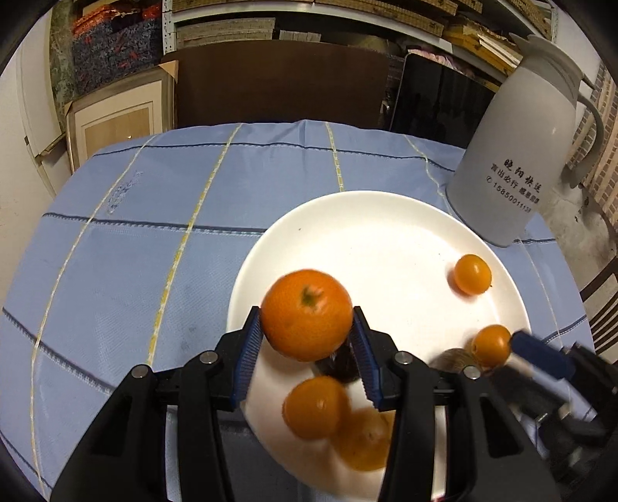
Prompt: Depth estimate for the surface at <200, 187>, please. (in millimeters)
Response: 250 millimeters.

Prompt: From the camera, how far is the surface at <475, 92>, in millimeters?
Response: 697 millimeters.

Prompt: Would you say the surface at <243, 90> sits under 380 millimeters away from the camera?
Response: No.

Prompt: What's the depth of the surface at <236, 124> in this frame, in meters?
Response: 0.357 meters.

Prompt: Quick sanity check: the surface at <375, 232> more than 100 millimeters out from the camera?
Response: Yes.

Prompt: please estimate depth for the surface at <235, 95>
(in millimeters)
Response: 736 millimeters.

